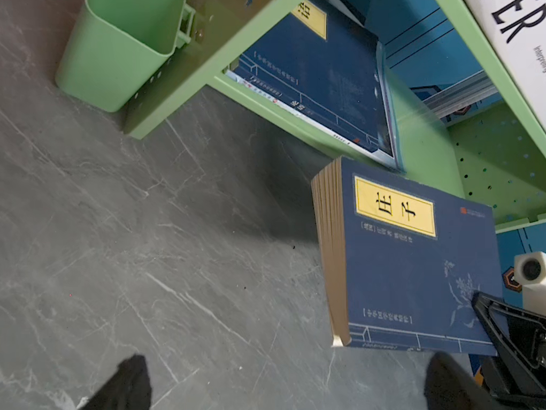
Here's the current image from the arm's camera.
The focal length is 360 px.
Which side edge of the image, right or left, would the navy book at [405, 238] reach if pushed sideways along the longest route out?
left
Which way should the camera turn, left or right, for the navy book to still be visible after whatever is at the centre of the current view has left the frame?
right
